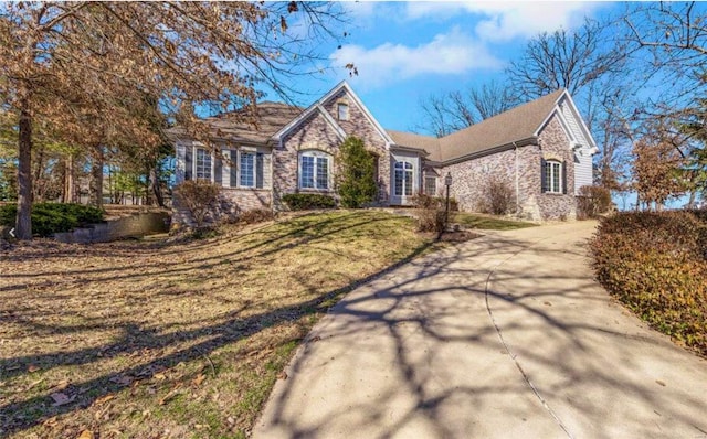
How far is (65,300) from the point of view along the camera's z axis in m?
5.17

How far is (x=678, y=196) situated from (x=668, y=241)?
905cm

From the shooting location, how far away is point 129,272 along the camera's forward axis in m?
7.11

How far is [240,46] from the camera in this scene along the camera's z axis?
5125mm

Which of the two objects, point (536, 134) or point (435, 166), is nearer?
point (536, 134)

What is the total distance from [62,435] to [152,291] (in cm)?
375

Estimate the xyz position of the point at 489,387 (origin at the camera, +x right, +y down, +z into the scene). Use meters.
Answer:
(1.24, 1.54, 3.04)

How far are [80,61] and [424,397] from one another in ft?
28.2

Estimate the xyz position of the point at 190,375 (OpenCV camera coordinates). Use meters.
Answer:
(-1.59, 1.53, 3.26)

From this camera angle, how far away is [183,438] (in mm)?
2432

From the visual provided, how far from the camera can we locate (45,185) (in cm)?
2283

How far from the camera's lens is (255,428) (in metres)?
2.58

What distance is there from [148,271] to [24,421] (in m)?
5.23

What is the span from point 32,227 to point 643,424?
572 inches

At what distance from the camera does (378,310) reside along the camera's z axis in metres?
4.92

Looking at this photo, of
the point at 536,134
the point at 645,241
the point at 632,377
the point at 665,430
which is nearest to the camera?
the point at 665,430

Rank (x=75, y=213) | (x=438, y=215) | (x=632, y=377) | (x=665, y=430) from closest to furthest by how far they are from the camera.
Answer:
(x=665, y=430) < (x=632, y=377) < (x=438, y=215) < (x=75, y=213)

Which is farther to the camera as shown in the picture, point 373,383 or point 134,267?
point 134,267

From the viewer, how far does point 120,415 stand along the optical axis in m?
2.65

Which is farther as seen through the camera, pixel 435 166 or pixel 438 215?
pixel 435 166

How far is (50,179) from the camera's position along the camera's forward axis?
2356 cm

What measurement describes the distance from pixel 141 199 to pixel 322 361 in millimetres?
31139

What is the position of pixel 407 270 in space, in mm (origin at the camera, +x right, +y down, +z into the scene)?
(1128, 1081, 7016)
